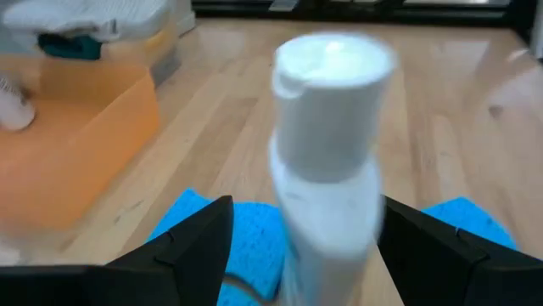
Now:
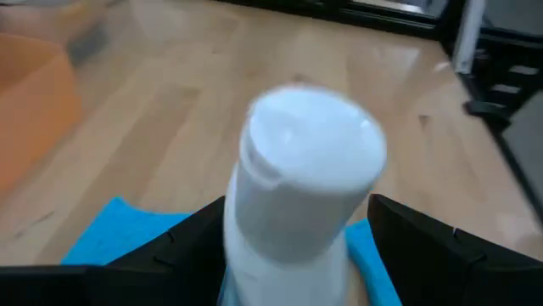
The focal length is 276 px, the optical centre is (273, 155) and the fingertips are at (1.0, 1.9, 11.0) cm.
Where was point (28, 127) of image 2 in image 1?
[122, 133]
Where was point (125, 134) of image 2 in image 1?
[195, 139]
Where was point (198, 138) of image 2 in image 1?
[258, 139]
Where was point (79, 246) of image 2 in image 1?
[157, 231]
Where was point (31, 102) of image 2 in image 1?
[124, 113]
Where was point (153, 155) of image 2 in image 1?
[219, 154]
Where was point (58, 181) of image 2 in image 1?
[143, 177]
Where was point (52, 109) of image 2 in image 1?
[138, 119]
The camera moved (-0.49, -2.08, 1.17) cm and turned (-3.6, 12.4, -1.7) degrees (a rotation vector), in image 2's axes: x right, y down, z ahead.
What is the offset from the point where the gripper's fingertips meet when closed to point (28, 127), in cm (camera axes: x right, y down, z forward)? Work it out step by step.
Match in image 1: (122, 133)
Lens distortion: small
Without the rotation = (122, 133) rotated by (3.6, -12.4, 1.7) degrees = (32, 104)
Parallax in y = 104 - 127 = -23 px
Pixels from centre = 104 - 155 = -51 px
Depth = (focal length · move down - pixels from centre · move ahead) / parallax = (276 · (-2.08) - (-51) · 1.17) / (-23) = (-574.08 - (-59.67)) / (-23) = -514.41 / (-23) = 22.4 cm
Right of the camera ≈ -20.2 cm
Down from the camera ≈ -2.4 cm
Offset = (right, down, depth) - fingertips = (-20.2, -2.4, 22.4) - (1.0, 1.9, 11.0) = (-21.2, -4.3, 11.4) cm
Between the fingers? no
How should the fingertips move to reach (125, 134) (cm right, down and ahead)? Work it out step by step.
Match in image 1: (195, 139)
Lens distortion: small
Without the rotation = (195, 139) rotated by (3.6, -12.4, 1.7) degrees = (125, 116)
Parallax in y = 116 - 134 = -18 px
Pixels from centre = 116 - 155 = -39 px
Depth = (focal length · move down - pixels from centre · move ahead) / parallax = (276 · (-2.08) - (-39) · 1.17) / (-18) = (-574.08 - (-45.63)) / (-18) = -528.45 / (-18) = 29.4 cm
Right of the camera = (x - centre x) · depth / focal length = (125 - 273) · 29.4 / 276 = -15.8 cm
Down from the camera = (y - centre y) · depth / focal length = (134 - 155) · 29.4 / 276 = -2.2 cm
Offset = (right, down, depth) - fingertips = (-15.8, -2.2, 29.4) - (1.0, 1.9, 11.0) = (-16.8, -4.1, 18.4) cm
Between the fingers? no
